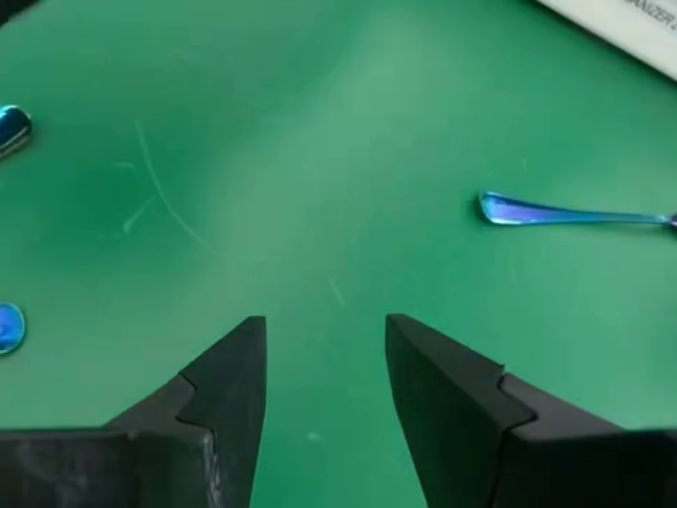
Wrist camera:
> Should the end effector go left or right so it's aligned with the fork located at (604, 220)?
right
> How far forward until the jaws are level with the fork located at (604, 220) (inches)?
6.3
